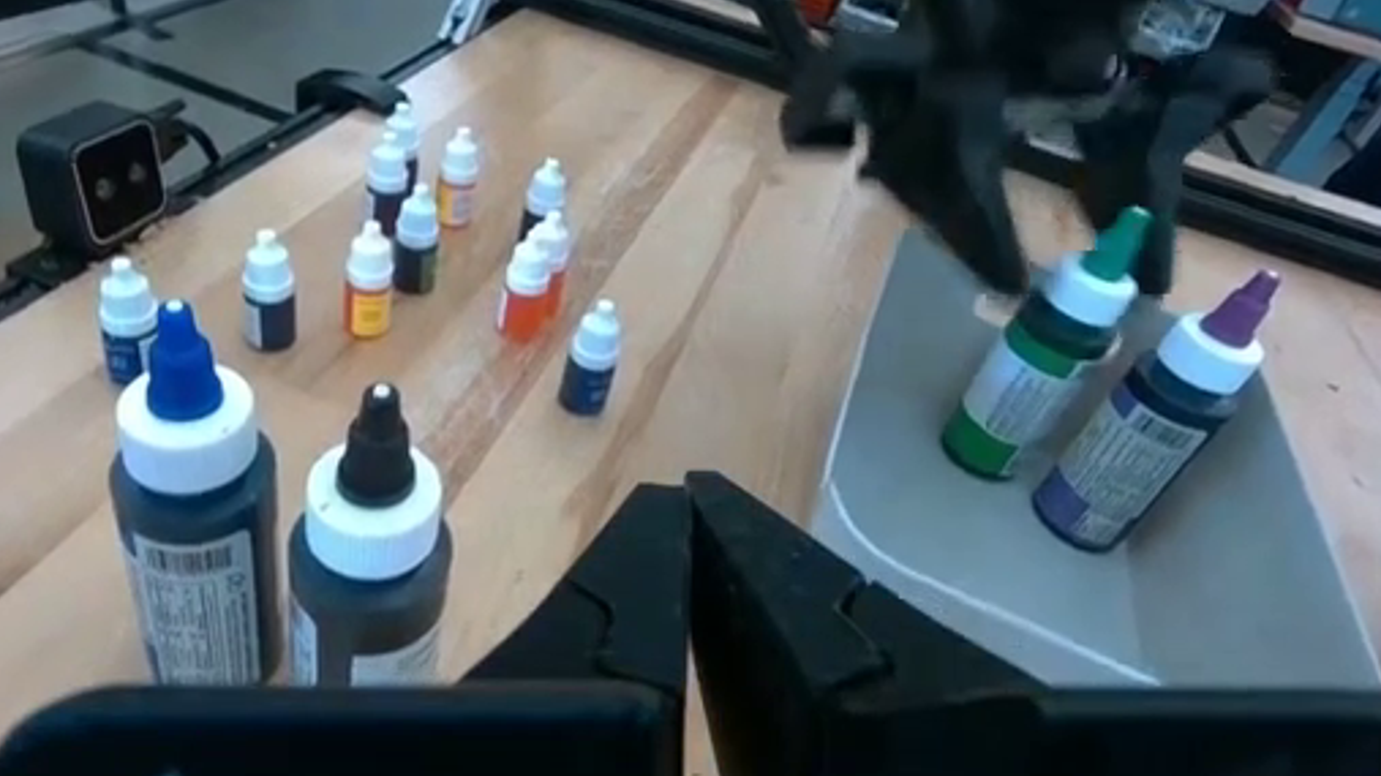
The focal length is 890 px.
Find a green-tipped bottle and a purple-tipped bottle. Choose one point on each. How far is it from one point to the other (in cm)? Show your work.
Green-tipped bottle: pixel (1036, 358), depth ≈ 32.3 cm
Purple-tipped bottle: pixel (1150, 428), depth ≈ 30.3 cm
Gap in the image plane ≈ 3.9 cm
Depth gap = 32.3 − 30.3 = 2.0 cm
Total distance = √(gap in the image plane² + depth gap²) = √(3.9² + 2.0²) = 4.4 cm
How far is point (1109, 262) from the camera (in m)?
0.30
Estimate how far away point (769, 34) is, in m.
0.66
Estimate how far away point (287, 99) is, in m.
2.26
